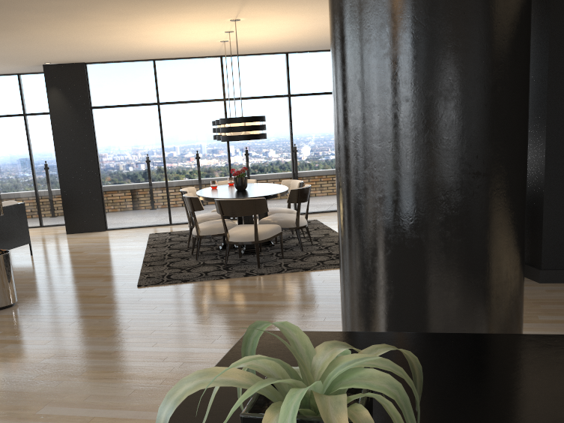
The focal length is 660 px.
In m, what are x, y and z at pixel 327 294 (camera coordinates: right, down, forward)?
(0.43, 0.77, 6.14)

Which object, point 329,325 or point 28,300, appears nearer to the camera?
point 329,325

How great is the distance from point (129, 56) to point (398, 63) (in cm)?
885

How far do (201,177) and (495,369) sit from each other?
1043cm

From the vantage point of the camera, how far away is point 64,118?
36.0 ft

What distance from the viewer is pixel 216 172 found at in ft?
37.8

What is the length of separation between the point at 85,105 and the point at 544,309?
8206 mm

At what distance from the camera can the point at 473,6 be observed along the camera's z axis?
2.40 m

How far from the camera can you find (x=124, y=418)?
12.0 feet

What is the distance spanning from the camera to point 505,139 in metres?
2.55

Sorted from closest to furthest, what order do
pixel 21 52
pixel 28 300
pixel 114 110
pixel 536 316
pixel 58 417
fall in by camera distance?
pixel 58 417 < pixel 536 316 < pixel 28 300 < pixel 21 52 < pixel 114 110

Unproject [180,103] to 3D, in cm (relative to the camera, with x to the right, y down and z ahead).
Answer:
(-170, -178, 1132)

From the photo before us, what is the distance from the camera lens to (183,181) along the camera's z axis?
37.6 feet

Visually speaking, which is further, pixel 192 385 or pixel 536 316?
pixel 536 316

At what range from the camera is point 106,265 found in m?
8.20

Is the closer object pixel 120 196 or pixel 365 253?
pixel 365 253

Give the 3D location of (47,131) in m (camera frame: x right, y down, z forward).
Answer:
(-4.25, -1.43, 12.19)

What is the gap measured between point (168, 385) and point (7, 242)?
18.3ft

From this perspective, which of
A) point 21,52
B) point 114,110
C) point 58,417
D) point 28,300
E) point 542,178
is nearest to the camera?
point 58,417

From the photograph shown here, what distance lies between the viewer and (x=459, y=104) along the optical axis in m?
2.42

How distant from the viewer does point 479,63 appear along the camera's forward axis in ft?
7.99

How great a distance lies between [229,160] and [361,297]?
359 inches

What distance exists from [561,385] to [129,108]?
10674mm
